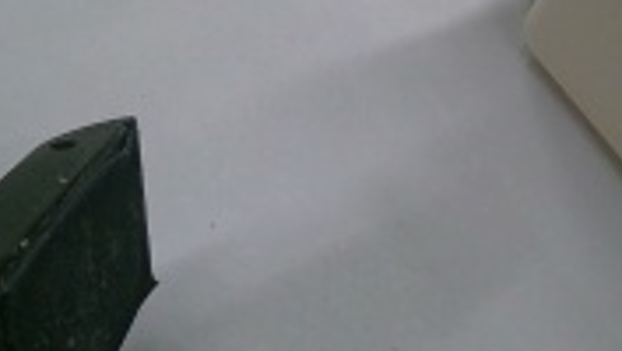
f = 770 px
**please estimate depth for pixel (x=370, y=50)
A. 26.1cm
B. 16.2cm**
B

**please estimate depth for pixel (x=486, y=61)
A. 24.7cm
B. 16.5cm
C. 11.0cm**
B

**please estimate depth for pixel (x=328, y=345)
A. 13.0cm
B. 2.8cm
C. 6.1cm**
A

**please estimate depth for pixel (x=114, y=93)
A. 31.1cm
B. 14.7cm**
B

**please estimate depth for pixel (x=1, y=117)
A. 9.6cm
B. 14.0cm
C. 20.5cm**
B

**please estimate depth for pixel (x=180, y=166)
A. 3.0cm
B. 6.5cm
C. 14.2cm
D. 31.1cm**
C

